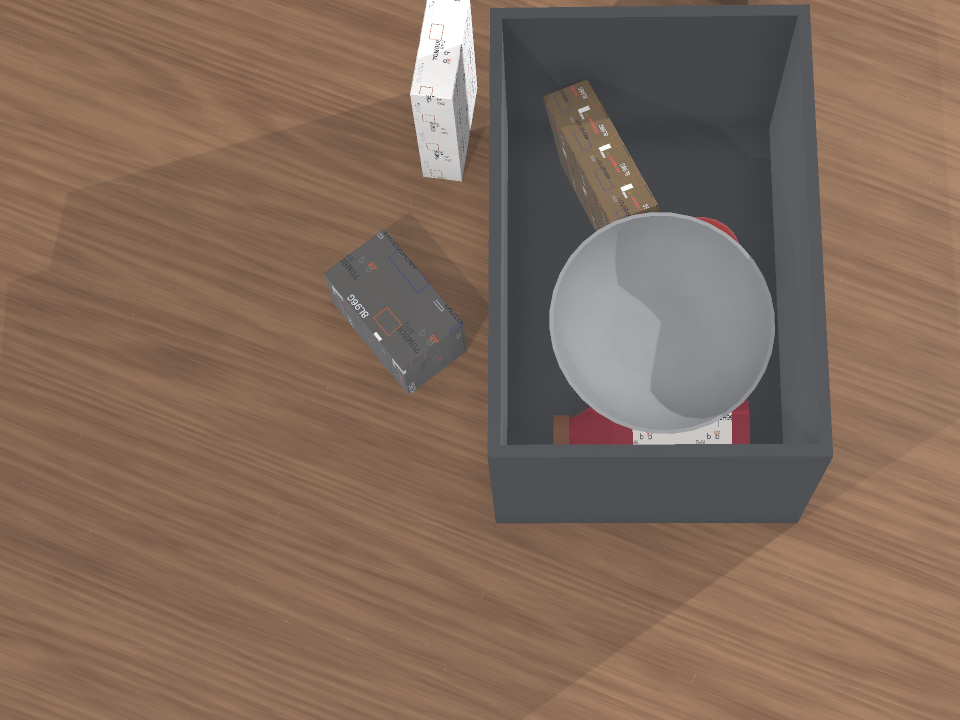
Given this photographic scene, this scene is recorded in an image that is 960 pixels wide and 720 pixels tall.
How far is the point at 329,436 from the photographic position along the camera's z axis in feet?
5.550

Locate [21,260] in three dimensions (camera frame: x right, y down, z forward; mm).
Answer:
(-419, -91, 1754)

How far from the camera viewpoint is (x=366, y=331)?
1.665 metres

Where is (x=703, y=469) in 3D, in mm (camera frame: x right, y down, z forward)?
(173, 85, 1483)

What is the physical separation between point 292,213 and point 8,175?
0.269 meters

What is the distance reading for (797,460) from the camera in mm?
1456

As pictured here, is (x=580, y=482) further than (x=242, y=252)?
No

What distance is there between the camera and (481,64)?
1798 mm

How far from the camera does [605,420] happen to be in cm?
161.8

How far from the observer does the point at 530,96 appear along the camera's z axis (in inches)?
67.09

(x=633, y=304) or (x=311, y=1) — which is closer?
(x=633, y=304)

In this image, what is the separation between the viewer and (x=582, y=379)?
1.518 meters

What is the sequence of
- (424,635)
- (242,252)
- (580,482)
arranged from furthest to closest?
(242,252), (424,635), (580,482)

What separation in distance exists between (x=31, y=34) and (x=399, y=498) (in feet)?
1.898

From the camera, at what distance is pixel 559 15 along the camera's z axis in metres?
1.565

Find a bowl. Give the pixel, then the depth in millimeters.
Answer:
(662,323), 1551 millimeters

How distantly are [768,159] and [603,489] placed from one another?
39.2 cm

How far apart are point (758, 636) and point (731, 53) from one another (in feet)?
1.619
